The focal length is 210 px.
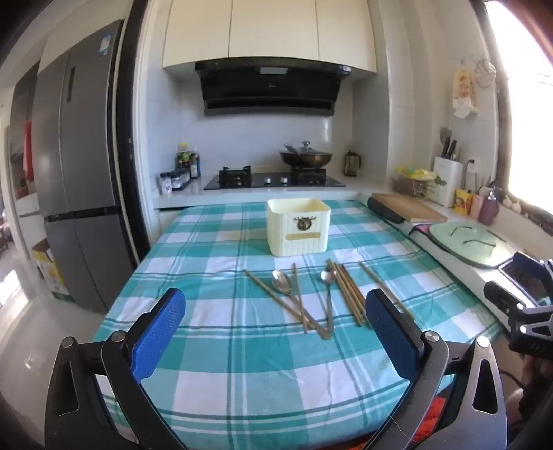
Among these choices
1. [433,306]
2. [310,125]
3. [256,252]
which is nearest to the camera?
[433,306]

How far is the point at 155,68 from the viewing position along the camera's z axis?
72.6 cm

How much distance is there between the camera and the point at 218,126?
4.360ft

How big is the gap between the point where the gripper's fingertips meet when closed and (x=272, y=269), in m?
0.394

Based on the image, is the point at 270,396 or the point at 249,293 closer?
the point at 270,396

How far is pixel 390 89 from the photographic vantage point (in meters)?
0.878

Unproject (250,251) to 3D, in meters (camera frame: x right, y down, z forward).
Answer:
(-0.069, 0.063, 0.599)

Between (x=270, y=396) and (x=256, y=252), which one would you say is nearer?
(x=270, y=396)

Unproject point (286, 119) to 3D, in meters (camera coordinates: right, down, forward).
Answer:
(0.081, -0.770, 1.359)

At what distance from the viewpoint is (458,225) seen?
22.06 inches

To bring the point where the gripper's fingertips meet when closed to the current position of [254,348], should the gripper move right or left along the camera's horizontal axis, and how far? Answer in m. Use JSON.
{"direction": "left", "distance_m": 0.033}

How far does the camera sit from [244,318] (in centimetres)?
36.9

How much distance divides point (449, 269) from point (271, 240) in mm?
520

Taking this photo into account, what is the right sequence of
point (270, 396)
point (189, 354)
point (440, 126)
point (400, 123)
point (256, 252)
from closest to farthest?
point (270, 396), point (189, 354), point (256, 252), point (440, 126), point (400, 123)

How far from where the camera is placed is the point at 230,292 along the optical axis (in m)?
0.438

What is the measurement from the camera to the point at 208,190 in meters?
1.027

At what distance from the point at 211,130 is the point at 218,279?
121.3 centimetres

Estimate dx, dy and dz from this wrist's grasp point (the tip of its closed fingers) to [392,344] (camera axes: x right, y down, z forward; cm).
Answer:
(5.1, 1.5, -5.8)

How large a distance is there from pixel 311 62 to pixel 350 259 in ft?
3.490

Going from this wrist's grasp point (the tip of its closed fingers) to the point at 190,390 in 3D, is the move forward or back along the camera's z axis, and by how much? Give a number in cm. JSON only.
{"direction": "forward", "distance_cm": 9.1}

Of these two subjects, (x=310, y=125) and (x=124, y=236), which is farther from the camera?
(x=310, y=125)

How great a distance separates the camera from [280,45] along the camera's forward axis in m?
0.840

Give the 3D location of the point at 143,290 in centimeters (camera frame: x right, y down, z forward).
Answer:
(-30.4, 14.3, 41.4)

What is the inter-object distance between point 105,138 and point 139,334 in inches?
42.67

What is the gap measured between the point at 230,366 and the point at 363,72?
1.516m

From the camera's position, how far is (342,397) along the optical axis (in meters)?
0.213

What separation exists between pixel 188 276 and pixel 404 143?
126.6 cm
